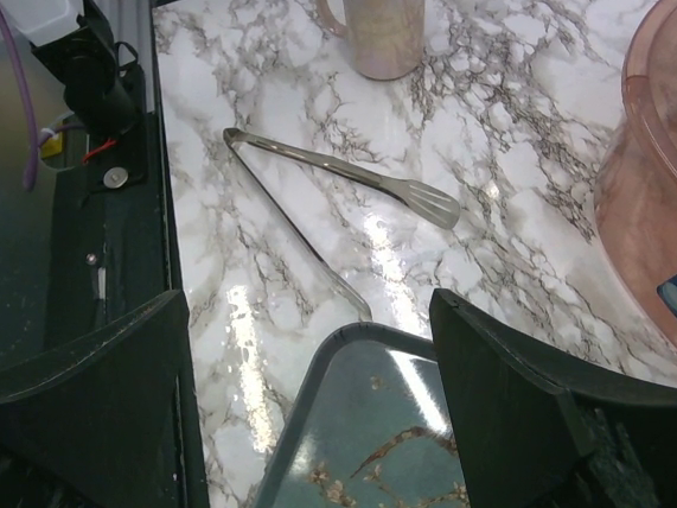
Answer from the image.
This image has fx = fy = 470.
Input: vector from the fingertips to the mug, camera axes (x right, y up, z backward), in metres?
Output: 0.068, 0.242, -0.340
